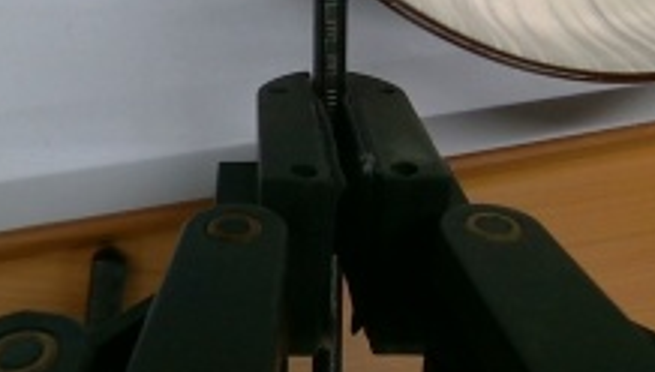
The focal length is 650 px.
[request] How much depth separates pixel [136, 244] from pixel [629, 280]?
[reply] Approximately 0.041 m
[request] How much depth separates pixel [202, 286] from pixel [232, 136]?
[reply] Approximately 0.064 m
[request] How much depth separates pixel [277, 220] from pixel [235, 25]?
[reply] Approximately 0.049 m
[request] Using depth, how far is pixel [232, 136] from pixel [202, 286]?
[reply] Approximately 0.067 m
[request] the depth at pixel [142, 172]?
[reply] Approximately 0.122 m
